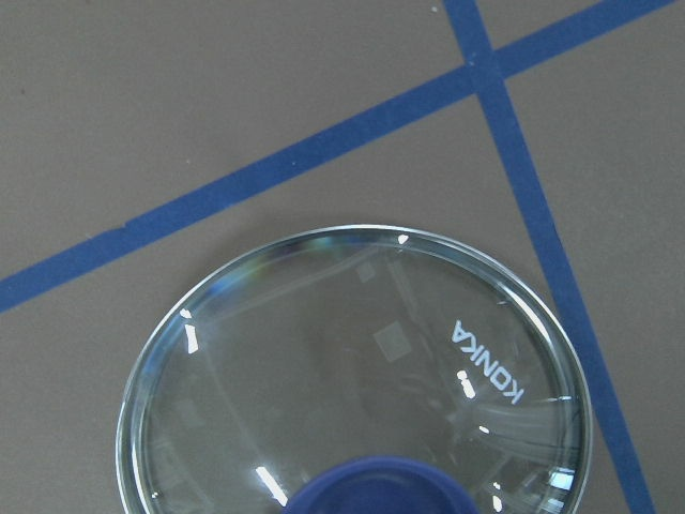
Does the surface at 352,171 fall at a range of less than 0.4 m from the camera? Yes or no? Yes.
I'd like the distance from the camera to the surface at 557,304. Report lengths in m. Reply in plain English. 0.19 m.
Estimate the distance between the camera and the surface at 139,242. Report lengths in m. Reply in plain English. 0.18 m.
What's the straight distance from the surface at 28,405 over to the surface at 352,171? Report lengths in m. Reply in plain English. That's roughly 0.15 m.
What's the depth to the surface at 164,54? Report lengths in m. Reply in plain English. Estimated at 0.17 m.
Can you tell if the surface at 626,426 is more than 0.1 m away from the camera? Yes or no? Yes.
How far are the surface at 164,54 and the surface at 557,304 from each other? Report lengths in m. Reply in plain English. roughly 0.17 m
